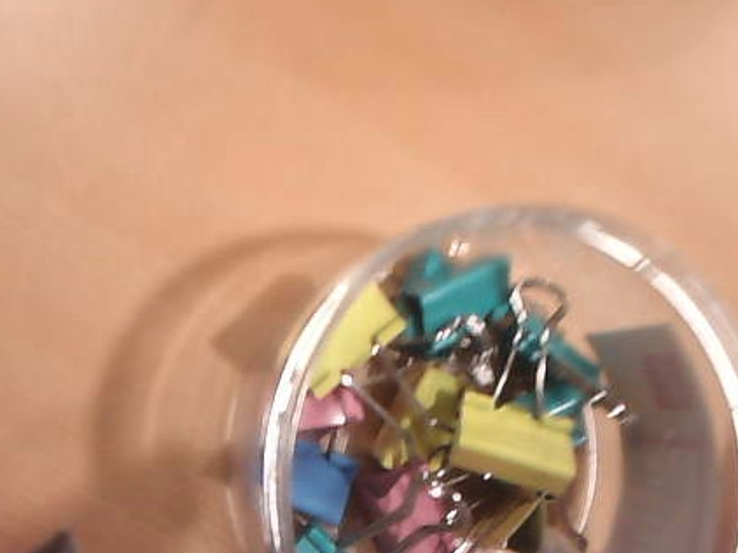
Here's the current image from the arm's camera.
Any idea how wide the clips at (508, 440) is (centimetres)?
1.6 centimetres
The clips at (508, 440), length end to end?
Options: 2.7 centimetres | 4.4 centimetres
2.7 centimetres
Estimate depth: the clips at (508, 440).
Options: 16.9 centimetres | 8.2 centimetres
16.9 centimetres
